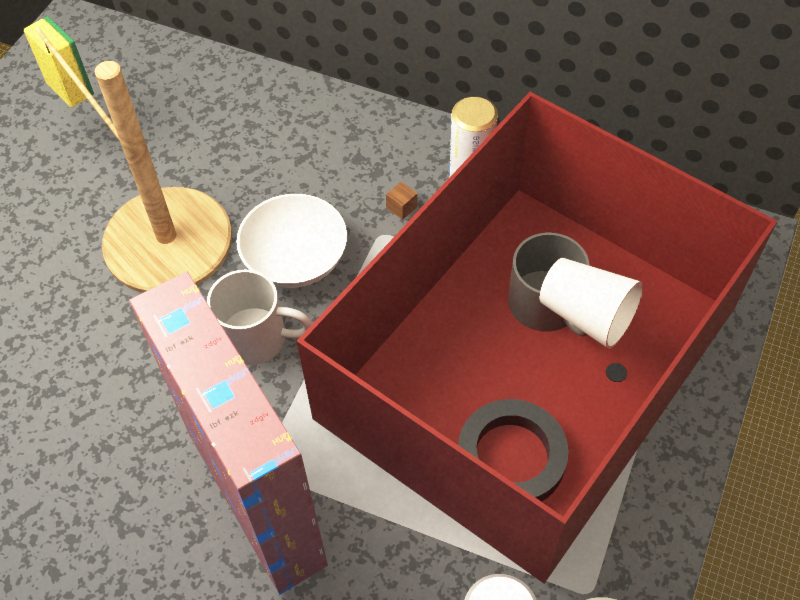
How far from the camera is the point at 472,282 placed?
1.206 meters

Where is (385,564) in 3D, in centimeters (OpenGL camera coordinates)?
(-1.5, -26.6, -103.1)

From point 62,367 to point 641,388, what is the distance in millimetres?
647

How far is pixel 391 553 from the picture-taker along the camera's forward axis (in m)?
1.037

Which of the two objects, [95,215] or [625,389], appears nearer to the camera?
[625,389]

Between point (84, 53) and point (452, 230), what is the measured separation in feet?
2.045

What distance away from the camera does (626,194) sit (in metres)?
1.153

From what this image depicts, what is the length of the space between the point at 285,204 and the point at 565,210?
0.339m

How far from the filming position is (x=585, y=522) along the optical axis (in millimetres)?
1036

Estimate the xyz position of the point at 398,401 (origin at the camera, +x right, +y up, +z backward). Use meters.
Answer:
(-0.002, -0.111, -1.124)

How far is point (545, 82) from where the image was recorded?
1397mm

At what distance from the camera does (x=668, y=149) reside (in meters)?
1.404

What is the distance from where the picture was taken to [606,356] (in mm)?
1150

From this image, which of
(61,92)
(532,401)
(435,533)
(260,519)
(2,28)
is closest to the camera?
(260,519)

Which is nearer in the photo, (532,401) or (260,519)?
(260,519)

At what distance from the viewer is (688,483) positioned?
1071 mm

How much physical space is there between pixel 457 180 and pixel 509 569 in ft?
1.325
